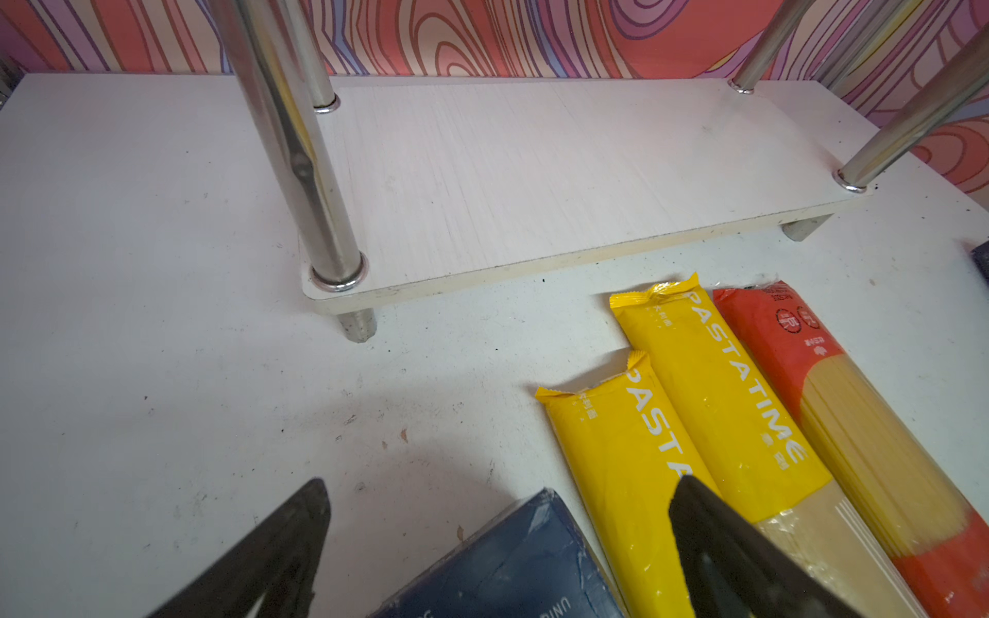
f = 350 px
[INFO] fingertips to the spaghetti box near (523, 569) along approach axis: 13 millimeters
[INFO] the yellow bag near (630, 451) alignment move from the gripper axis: Right: 81 millimeters, then down: 80 millimeters
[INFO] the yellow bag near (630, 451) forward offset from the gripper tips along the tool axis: 86 millimeters
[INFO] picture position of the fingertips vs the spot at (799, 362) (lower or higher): Lower
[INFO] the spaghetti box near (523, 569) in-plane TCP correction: Right: 11 millimeters, then down: 56 millimeters
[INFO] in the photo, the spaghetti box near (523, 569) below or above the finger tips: Below
